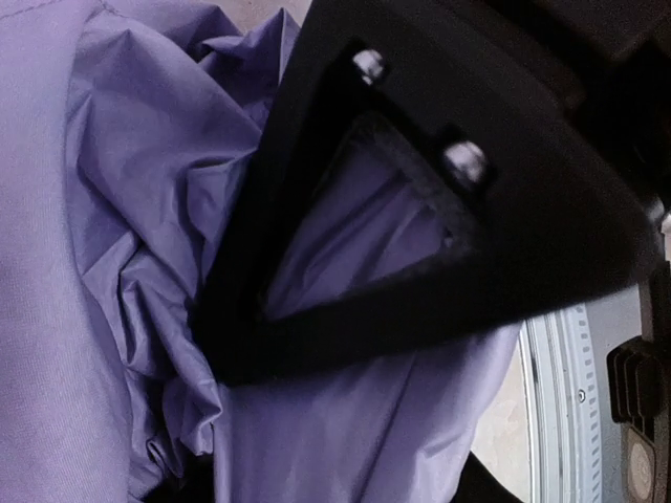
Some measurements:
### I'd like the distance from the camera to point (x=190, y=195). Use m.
about 0.081 m

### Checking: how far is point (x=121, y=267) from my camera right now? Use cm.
about 8.5 cm

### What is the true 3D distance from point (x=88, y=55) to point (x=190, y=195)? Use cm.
about 5.9 cm

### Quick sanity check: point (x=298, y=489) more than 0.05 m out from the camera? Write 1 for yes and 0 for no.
1

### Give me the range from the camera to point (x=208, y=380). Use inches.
about 3.0 in

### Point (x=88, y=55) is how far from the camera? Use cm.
about 8.1 cm

